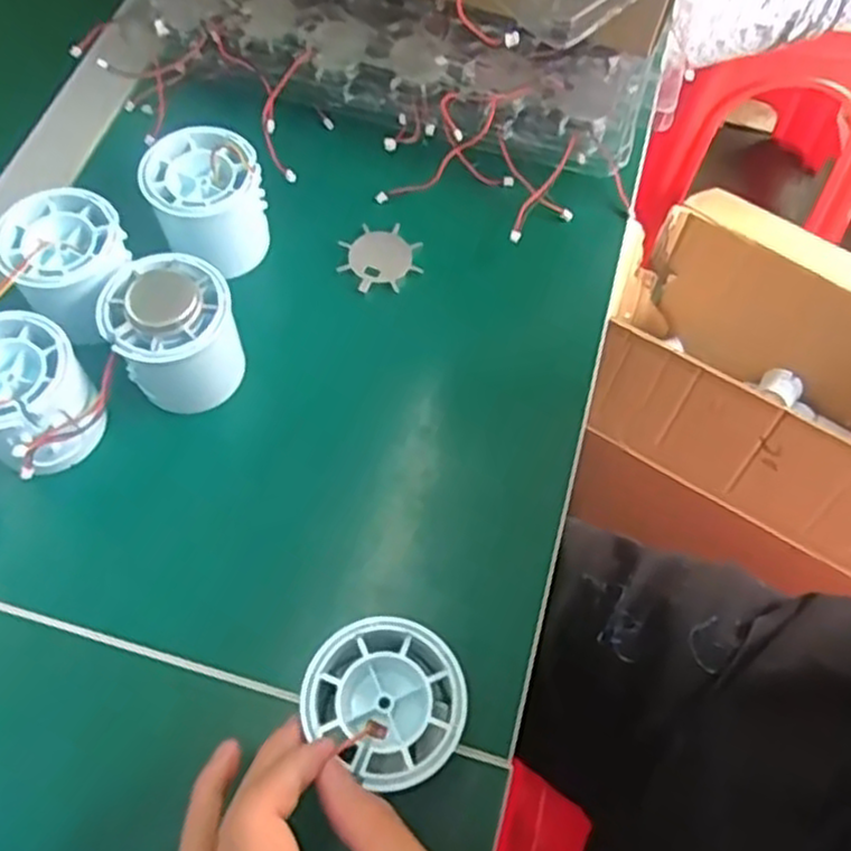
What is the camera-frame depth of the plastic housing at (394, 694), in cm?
27.6
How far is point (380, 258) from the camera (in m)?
0.413
